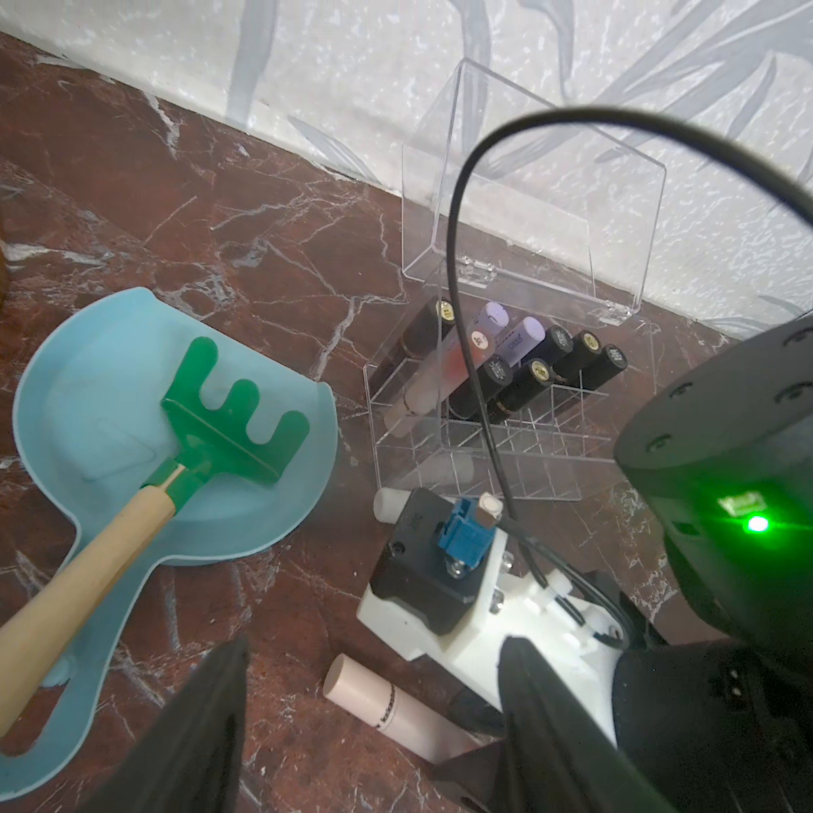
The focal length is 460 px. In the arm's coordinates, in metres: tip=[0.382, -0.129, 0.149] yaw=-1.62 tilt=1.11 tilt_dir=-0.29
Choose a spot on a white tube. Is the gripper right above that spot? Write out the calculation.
White tube: at (358, 690)
Spot straight below the gripper: (235, 696)
Offset right in the image ≈ 0.053 m
Offset up in the image ≈ 0.003 m
Image right, in the arm's axes = (cos(yaw), sin(yaw)) = (cos(-1.62), sin(-1.62)) = (-0.049, -0.999)
Image up, in the arm's axes = (-sin(yaw), cos(yaw)) = (0.999, -0.049)
Move = offset right * image right + offset up * image up = 0.053 * (-0.049, -0.999) + 0.003 * (0.999, -0.049) = (0.000, -0.053) m
New position = tip + move = (0.382, -0.129) + (0.000, -0.053) = (0.382, -0.182) m
Distance to move = sqrt(0.000^2 + (-0.053)^2) = 0.053 m
Lined up (within 0.02 m)? 0.053 >= 0.02, so no
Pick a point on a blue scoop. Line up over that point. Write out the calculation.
Blue scoop: at (91, 430)
Spot straight below the gripper: (235, 696)
Offset right in the image ≈ -0.086 m
Offset up in the image ≈ 0.102 m
Image right, in the arm's axes = (cos(yaw), sin(yaw)) = (cos(-1.62), sin(-1.62)) = (-0.049, -0.999)
Image up, in the arm's axes = (-sin(yaw), cos(yaw)) = (0.999, -0.049)
Move = offset right * image right + offset up * image up = -0.086 * (-0.049, -0.999) + 0.102 * (0.999, -0.049) = (0.106, 0.081) m
New position = tip + move = (0.382, -0.129) + (0.106, 0.081) = (0.488, -0.048) m
Distance to move = sqrt(0.106^2 + 0.081^2) = 0.133 m
Lined up before moving (within 0.02 m)? 0.133 >= 0.02, so no
